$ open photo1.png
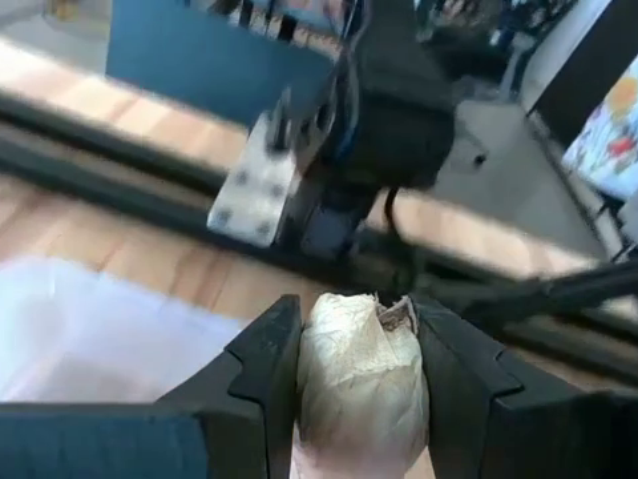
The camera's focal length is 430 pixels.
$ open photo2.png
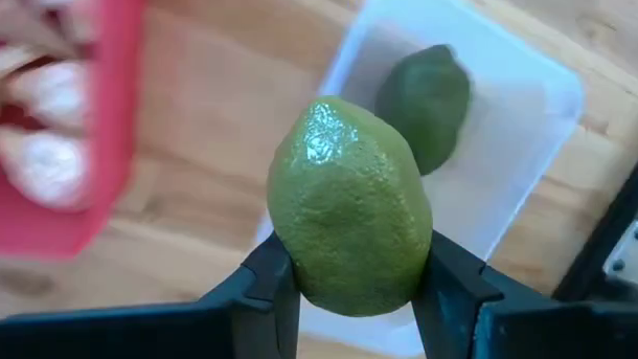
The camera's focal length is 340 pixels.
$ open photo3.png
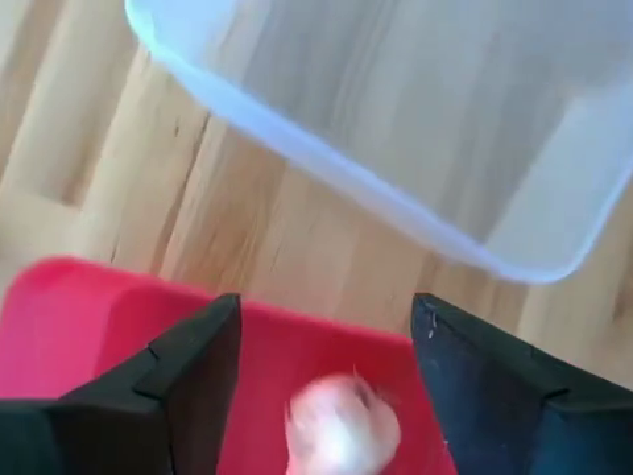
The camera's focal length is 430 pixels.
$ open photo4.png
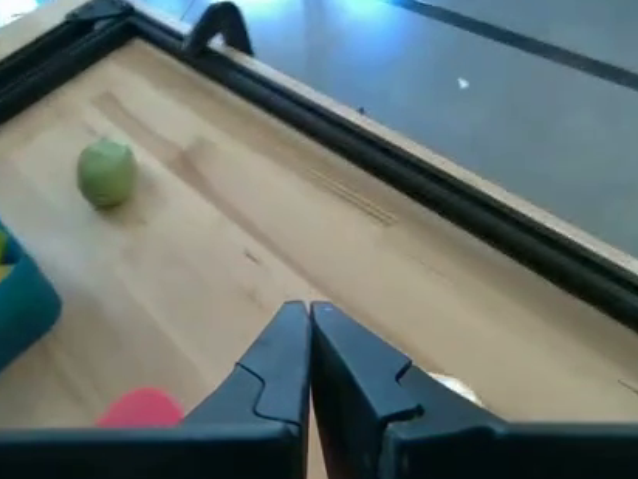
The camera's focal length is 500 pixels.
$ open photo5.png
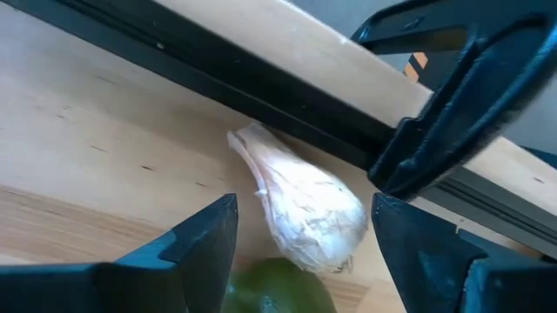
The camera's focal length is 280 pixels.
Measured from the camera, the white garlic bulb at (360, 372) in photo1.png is 85 millimeters away.
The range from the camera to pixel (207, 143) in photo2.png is 219 millimeters.
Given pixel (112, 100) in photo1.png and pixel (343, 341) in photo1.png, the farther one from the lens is pixel (112, 100) in photo1.png.
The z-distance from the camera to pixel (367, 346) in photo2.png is 291 millimeters.
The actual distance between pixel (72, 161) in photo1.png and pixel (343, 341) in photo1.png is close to 312 millimeters.
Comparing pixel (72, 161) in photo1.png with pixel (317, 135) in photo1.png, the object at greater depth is pixel (72, 161) in photo1.png.
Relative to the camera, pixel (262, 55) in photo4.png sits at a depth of 1944 millimeters.
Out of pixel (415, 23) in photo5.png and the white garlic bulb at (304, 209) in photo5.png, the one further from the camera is pixel (415, 23) in photo5.png.
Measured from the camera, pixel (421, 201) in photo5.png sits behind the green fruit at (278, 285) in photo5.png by 24 millimeters.
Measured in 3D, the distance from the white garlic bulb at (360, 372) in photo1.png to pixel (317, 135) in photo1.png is 200 millimeters.
